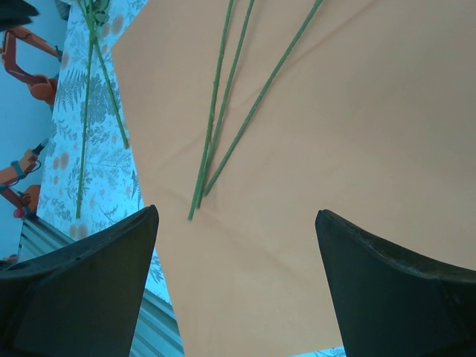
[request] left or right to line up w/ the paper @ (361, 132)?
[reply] right
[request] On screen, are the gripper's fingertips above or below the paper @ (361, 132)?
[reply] below
